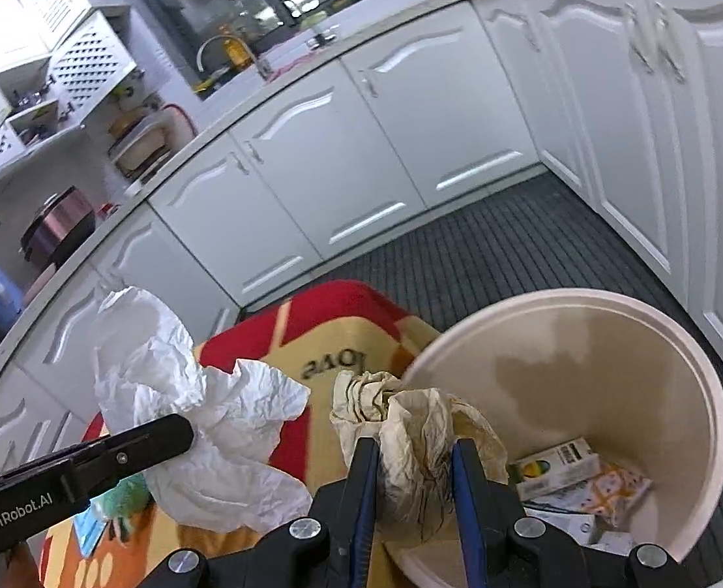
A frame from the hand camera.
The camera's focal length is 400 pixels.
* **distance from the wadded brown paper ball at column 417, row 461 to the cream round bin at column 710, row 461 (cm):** 20.1
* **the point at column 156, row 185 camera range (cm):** 140.5
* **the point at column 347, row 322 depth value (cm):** 33.6
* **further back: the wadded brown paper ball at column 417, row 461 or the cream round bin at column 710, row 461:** cream round bin
